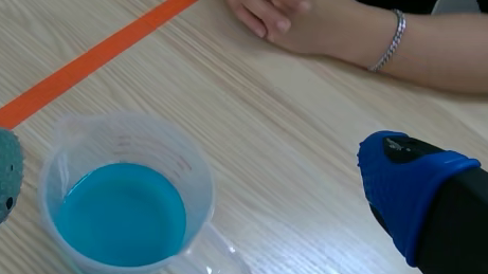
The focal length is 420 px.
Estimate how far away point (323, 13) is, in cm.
40.9
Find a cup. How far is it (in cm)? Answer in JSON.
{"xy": [92, 143], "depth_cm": 24.6}
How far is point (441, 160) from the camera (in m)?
0.09
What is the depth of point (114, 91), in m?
0.35
